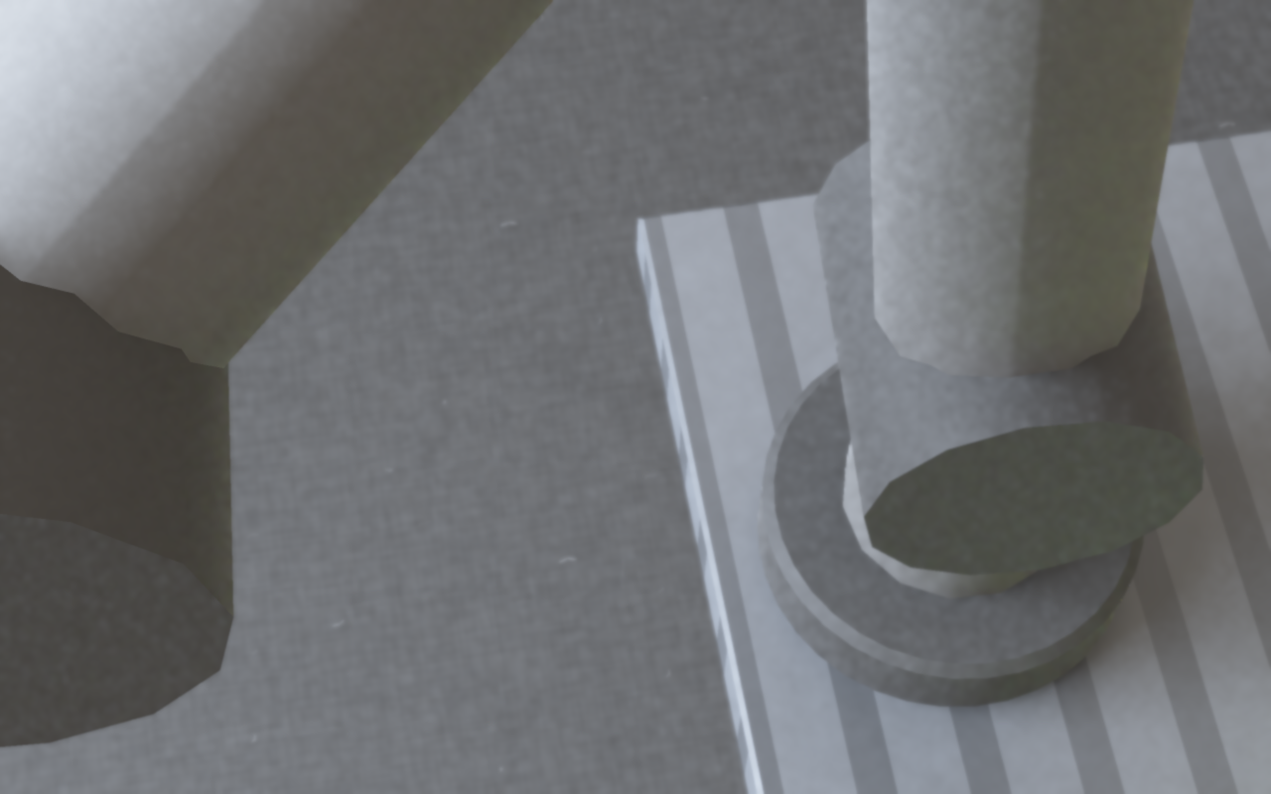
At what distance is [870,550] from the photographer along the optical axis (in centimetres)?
82.2

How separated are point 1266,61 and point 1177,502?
1.27 meters

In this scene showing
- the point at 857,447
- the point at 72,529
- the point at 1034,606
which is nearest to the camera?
the point at 72,529

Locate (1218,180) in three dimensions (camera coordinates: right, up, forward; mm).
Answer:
(236, 88, 947)

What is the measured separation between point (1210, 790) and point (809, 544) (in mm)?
165

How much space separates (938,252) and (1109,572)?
0.23 metres

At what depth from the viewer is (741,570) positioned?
86.1 centimetres

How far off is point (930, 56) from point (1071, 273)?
100mm

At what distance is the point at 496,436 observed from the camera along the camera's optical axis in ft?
5.69

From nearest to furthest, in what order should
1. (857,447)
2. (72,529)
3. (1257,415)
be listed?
1. (72,529)
2. (857,447)
3. (1257,415)

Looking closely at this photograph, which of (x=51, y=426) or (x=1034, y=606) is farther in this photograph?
(x=1034, y=606)

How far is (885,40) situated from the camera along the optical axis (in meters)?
0.57

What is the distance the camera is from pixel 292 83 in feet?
1.22

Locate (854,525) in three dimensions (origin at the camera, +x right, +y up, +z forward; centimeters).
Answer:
(7.8, -4.6, 82.7)

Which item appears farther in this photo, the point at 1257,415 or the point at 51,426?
the point at 1257,415

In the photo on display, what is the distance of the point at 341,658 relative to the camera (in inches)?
64.90

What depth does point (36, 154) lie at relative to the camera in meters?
0.37

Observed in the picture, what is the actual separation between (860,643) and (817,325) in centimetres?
15.1

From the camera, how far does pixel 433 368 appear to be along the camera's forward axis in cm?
176.2

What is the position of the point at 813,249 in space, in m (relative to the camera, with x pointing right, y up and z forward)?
(0.071, 0.059, 0.928)

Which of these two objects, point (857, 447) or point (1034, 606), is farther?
point (1034, 606)

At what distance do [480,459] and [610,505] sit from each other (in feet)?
0.34

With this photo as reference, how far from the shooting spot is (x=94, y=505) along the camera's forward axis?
1.201ft
